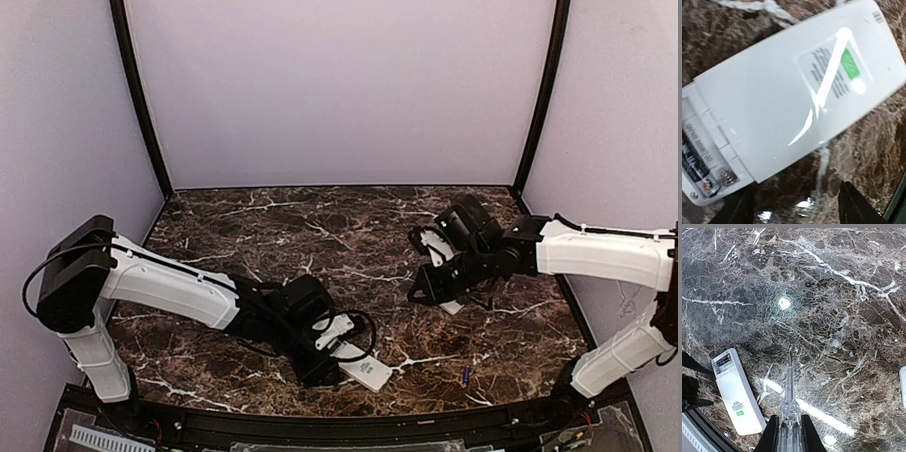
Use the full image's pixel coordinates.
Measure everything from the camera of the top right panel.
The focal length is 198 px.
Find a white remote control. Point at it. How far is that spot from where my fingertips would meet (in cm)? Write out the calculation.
Where the fingertips would meet: at (796, 192), depth ≈ 9.2 cm
White remote control: at (785, 92), depth ≈ 8.5 cm
Ahead = object depth - fingertip depth = 8.5 - 9.2 = -0.7 cm
Right of the fingertips ≈ -0.5 cm
Down from the fingertips ≈ -5.2 cm
Straight-line distance = sqrt(ahead^2 + right^2 + down^2) = sqrt((-0.7)^2 + (-0.5)^2 + (-5.2)^2) = 5.3 cm
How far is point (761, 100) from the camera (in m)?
0.08
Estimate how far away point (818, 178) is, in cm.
10.5
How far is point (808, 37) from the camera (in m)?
0.09
